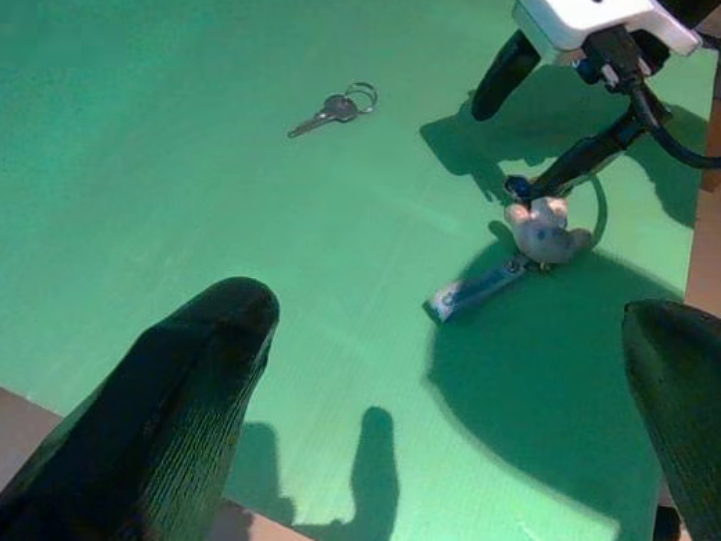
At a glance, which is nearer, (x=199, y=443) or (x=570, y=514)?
(x=199, y=443)

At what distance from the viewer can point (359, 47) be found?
409mm

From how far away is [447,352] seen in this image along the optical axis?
0.286 metres

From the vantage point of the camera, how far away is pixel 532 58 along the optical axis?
11.64 inches

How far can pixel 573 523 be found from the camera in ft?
0.802

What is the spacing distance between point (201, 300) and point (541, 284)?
0.827 feet

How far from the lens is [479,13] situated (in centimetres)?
43.7

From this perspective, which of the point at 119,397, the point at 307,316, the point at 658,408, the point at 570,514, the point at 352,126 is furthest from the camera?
the point at 352,126

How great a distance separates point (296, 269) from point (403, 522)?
136 millimetres

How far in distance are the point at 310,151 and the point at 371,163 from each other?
0.039 m

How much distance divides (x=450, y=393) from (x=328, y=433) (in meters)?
0.062

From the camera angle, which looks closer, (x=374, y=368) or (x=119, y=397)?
(x=119, y=397)

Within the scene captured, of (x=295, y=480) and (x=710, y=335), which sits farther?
(x=295, y=480)

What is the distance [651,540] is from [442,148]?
0.242 metres

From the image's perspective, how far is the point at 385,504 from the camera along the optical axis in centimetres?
24.4

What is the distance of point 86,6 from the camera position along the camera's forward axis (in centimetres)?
42.1

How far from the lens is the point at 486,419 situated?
0.268 metres

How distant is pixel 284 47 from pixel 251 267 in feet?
0.616

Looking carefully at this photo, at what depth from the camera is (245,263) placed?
0.304 metres

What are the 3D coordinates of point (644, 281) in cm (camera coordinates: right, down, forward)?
(16.6, 0.7, 31.9)

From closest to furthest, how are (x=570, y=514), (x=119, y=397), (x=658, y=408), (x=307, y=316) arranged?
(x=119, y=397) → (x=658, y=408) → (x=570, y=514) → (x=307, y=316)

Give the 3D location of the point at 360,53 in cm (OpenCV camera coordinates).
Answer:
(0.0, -15.6, 40.5)

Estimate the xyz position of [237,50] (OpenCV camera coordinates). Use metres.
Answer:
(-0.086, -0.154, 0.400)
